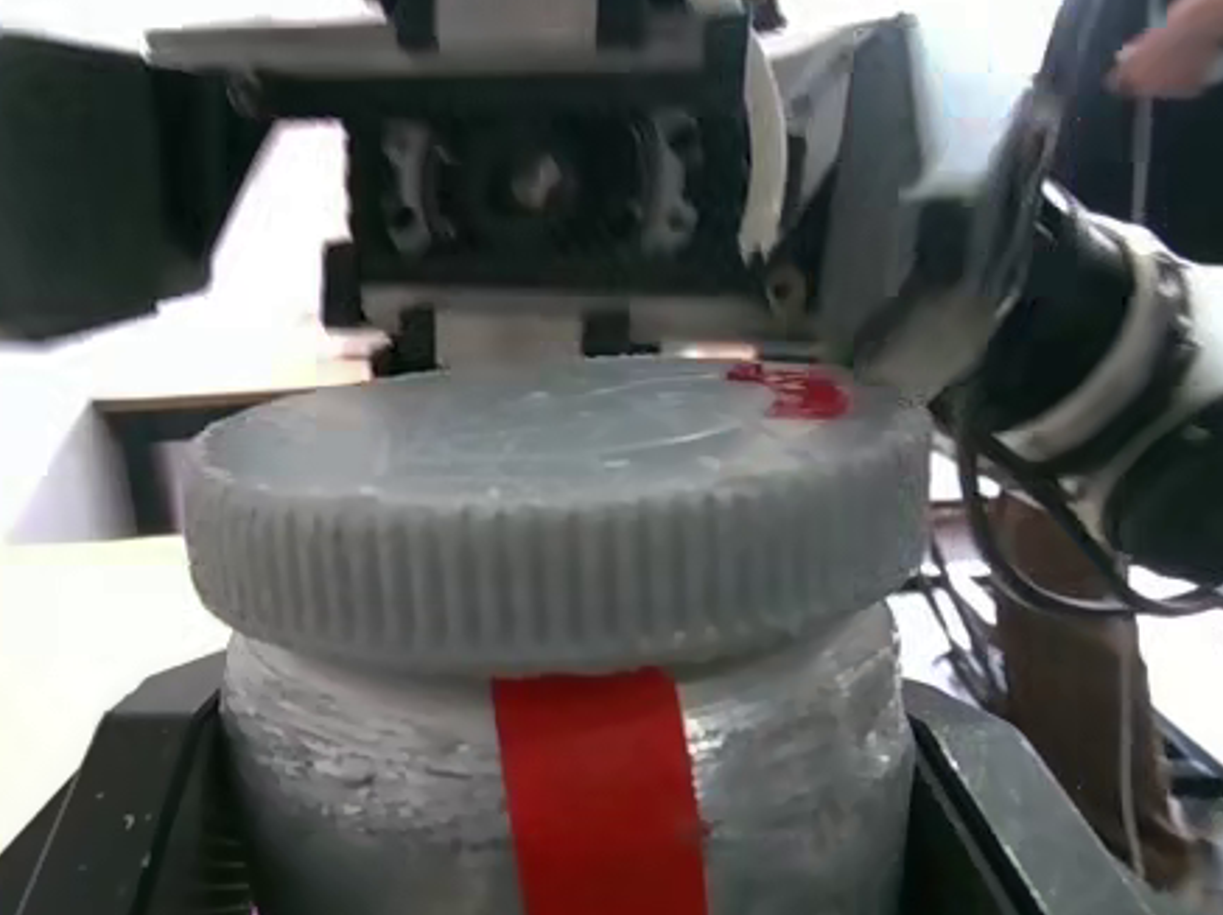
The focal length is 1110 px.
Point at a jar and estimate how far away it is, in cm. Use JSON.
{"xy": [563, 894], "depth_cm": 6.2}
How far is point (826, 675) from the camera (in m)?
0.065
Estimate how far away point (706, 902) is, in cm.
6.2
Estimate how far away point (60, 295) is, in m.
0.115
